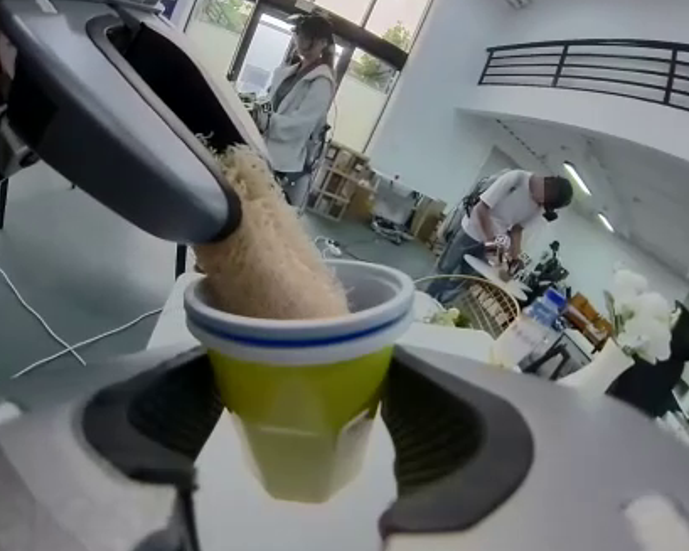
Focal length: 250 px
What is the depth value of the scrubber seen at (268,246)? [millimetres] 74 mm
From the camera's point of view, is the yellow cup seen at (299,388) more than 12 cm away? nope
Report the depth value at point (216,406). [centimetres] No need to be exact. 8 cm
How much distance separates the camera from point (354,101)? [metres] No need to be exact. 3.52 m
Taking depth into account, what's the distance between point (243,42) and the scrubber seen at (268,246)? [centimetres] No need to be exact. 442 cm
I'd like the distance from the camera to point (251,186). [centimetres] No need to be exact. 7 cm
